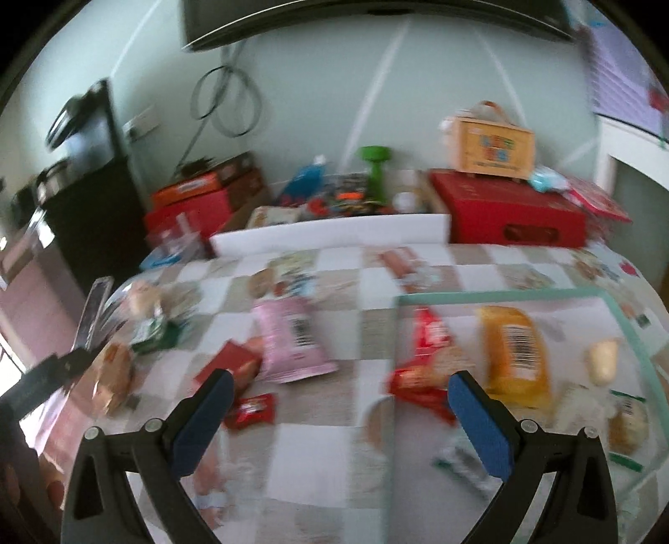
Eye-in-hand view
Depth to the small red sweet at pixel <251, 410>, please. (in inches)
7 inches

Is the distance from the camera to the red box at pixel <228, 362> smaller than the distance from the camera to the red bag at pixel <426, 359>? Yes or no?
No

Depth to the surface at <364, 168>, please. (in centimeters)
62 centimeters

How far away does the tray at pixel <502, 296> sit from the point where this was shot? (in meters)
0.23 meters

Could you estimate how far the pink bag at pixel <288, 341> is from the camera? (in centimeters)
22 centimeters

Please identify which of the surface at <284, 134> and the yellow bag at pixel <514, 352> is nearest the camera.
The yellow bag at pixel <514, 352>

